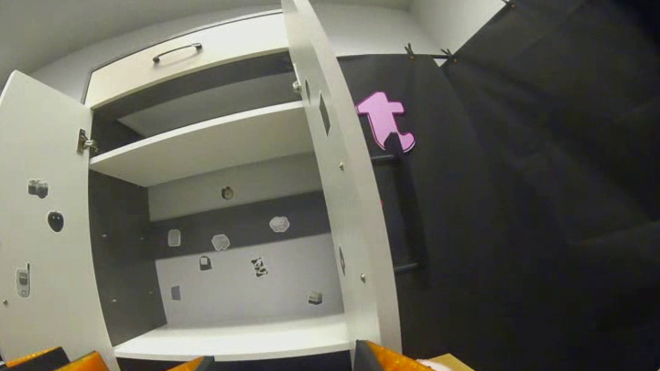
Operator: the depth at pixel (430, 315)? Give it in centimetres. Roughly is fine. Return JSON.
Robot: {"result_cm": 89}
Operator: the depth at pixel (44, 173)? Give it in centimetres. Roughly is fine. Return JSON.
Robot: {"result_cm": 33}
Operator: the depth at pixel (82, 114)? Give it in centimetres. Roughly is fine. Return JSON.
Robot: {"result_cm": 46}
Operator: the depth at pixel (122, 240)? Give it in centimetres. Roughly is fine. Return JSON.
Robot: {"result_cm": 57}
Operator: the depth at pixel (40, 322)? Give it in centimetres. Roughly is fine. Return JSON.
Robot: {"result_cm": 23}
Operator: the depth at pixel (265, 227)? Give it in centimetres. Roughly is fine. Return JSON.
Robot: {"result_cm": 80}
